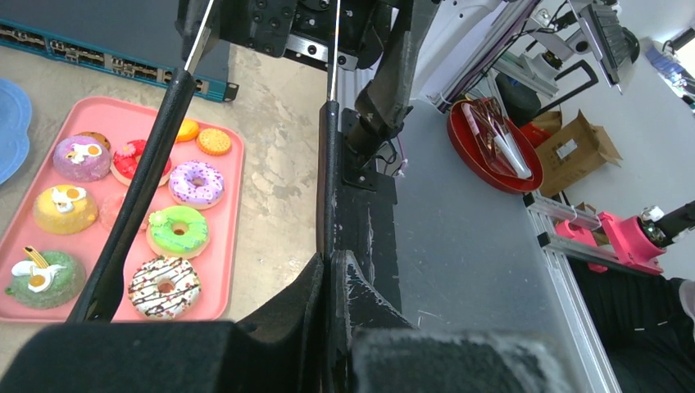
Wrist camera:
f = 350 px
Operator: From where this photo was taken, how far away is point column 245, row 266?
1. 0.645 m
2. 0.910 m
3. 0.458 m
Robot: 3.
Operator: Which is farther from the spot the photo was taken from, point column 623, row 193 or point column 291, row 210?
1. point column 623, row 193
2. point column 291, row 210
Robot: 1.
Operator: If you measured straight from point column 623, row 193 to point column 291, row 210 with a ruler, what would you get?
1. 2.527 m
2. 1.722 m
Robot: 1.
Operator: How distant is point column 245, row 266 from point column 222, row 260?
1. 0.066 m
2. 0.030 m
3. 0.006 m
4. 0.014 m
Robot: 2.
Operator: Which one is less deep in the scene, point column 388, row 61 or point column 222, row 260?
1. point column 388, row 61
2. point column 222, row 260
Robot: 1.
